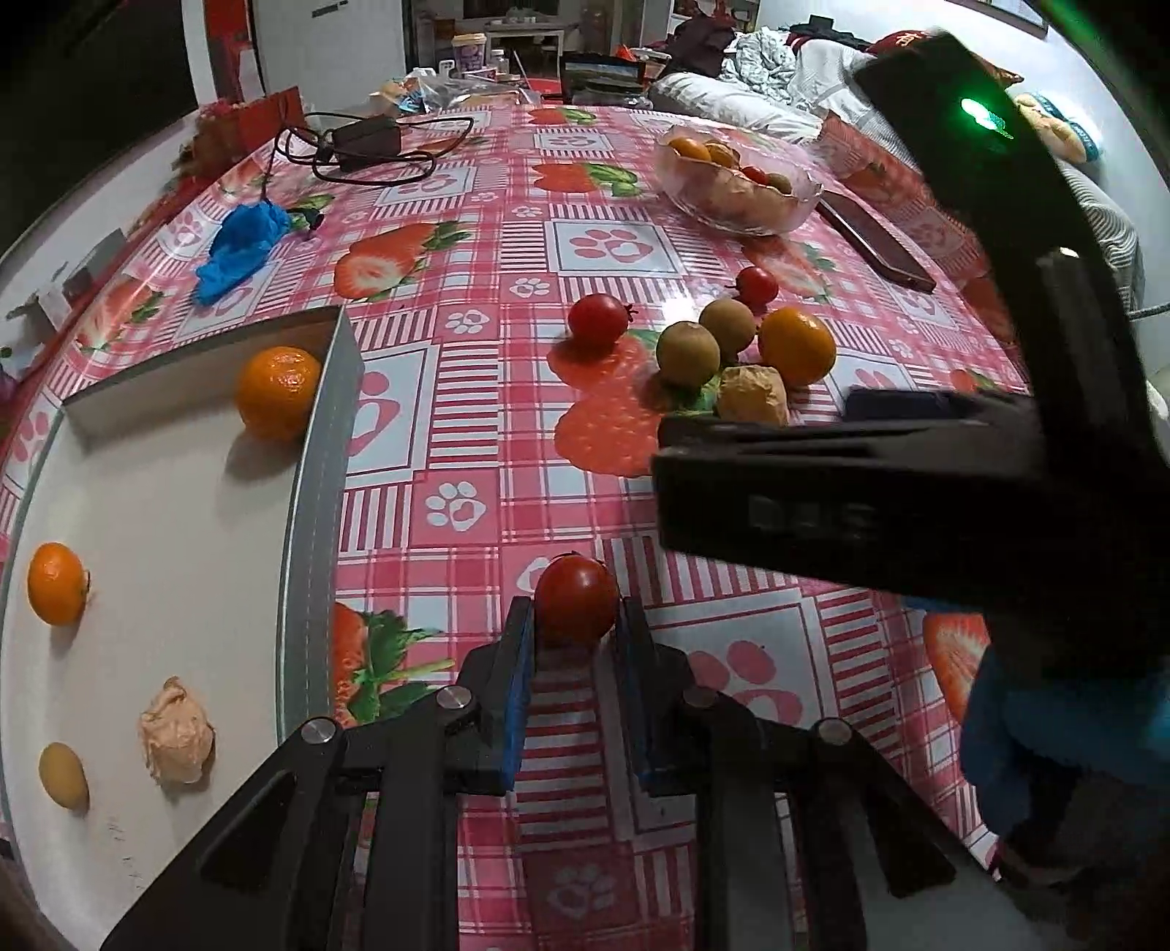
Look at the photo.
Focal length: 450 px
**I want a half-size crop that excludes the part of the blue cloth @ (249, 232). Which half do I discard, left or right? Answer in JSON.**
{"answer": "left"}

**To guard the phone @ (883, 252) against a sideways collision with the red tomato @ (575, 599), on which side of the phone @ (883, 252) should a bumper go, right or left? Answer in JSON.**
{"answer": "left"}

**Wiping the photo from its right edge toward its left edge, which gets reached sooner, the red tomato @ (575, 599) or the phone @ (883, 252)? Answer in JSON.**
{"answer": "the phone"}

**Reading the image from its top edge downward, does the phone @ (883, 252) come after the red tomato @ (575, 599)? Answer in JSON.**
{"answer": "no"}

